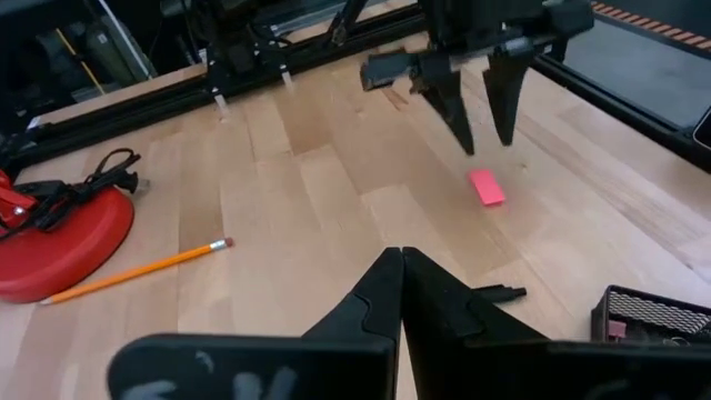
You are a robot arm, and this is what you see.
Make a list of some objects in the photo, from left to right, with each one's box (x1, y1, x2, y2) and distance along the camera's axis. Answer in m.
red round base: [0, 188, 133, 302], 0.344 m
orange pencil: [40, 238, 233, 304], 0.350 m
pink sticky note: [469, 170, 505, 206], 0.330 m
black mesh tray: [591, 286, 711, 344], 0.218 m

